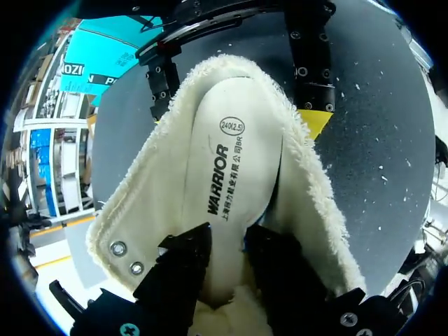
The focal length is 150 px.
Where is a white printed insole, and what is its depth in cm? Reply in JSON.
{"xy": [235, 147], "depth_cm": 9.2}
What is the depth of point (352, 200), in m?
0.081
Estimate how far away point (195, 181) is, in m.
0.101
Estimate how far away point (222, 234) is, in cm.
10.1
